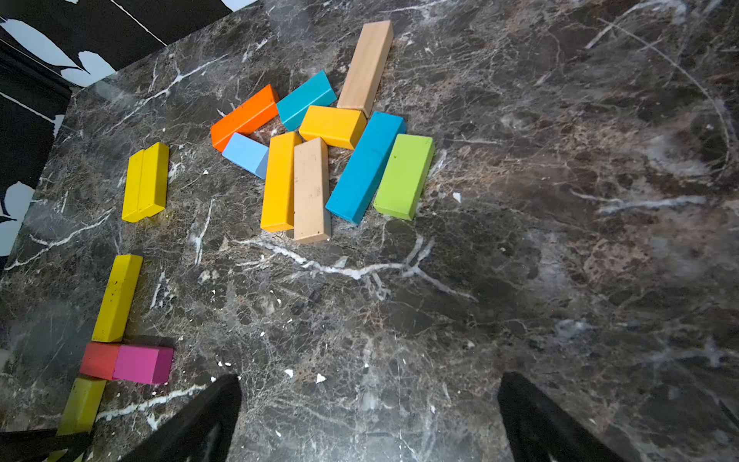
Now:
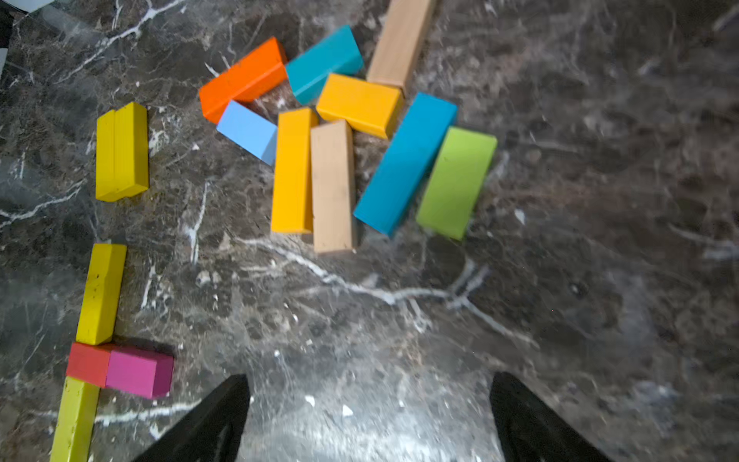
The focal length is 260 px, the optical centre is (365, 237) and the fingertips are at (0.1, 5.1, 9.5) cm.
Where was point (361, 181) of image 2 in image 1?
[334, 184]
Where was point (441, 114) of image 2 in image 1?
[392, 125]
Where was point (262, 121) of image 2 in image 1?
[258, 145]
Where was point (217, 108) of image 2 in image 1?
[224, 139]
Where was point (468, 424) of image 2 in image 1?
[423, 376]
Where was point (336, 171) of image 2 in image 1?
[312, 175]
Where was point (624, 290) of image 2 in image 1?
[541, 245]
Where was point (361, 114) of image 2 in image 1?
[332, 131]
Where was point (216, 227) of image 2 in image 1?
[217, 233]
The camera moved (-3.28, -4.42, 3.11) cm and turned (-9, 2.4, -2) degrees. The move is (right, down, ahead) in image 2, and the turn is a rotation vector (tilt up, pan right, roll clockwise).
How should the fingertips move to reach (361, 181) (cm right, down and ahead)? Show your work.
In image 1: (334, 184)
Lens distortion: small
With the camera's turn undone = (334, 184) rotated by (9, -2.4, 2) degrees = (324, 138)
Parallax in y = 138 − 181 = -43 px
Pixels from centre = 138 − 237 = -99 px
Depth = (focal length × move down − pixels from centre × move ahead) / parallax = (260 × (-4.42) − (-99) × 3.11) / (-43) = (-1149.2 − (-307.89)) / (-43) = -841.31 / (-43) = 19.6 cm
Right of the camera ≈ -0.3 cm
Down from the camera ≈ -3.9 cm
From the fingertips = (right, down, depth) − fingertips = (-0.3, -3.9, 19.6) − (0.1, 5.1, 9.5) = (-0.4, -9.0, 10.1) cm
Between the fingers? no
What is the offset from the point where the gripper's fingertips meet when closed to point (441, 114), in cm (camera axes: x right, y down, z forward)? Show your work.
In image 1: (392, 125)
Lens distortion: small
With the camera's turn undone = (392, 125) rotated by (9, -2.4, 2) degrees = (388, 74)
Parallax in x = 388 − 441 = -53 px
Pixels from centre = 388 − 365 = 23 px
Depth = (focal length × move right − pixels from centre × move ahead) / parallax = (260 × (-3.28) − 23 × 3.11) / (-53) = (-852.8 − 71.53) / (-53) = -924.33 / (-53) = 17.4 cm
Right of the camera ≈ 5.1 cm
Down from the camera ≈ -7.6 cm
From the fingertips = (right, down, depth) − fingertips = (5.1, -7.6, 17.4) − (0.1, 5.1, 9.5) = (5.0, -12.7, 7.9) cm
Between the fingers? no
